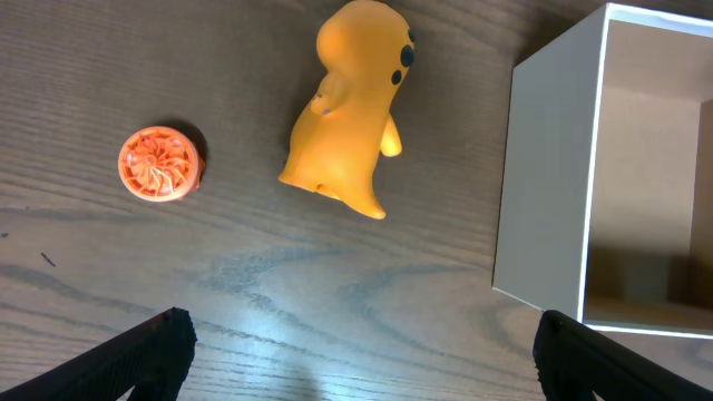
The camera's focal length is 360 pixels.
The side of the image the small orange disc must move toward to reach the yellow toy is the right.
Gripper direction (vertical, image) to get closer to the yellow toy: up.
